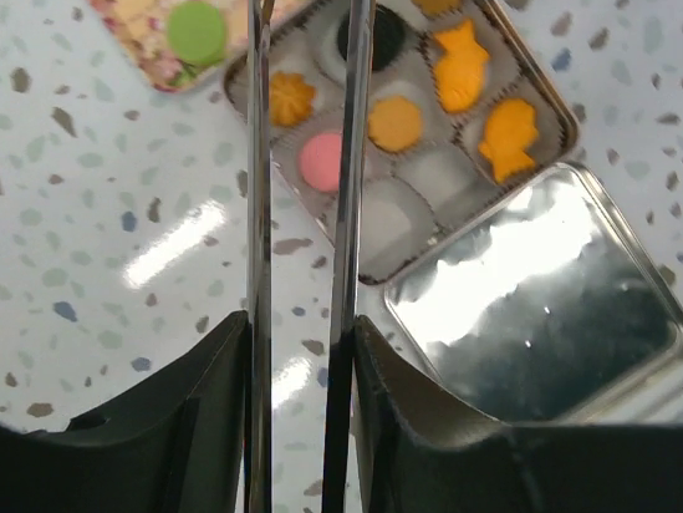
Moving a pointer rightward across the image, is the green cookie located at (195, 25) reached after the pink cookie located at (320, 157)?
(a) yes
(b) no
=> b
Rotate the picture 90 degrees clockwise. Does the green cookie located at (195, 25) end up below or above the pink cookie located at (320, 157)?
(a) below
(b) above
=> b
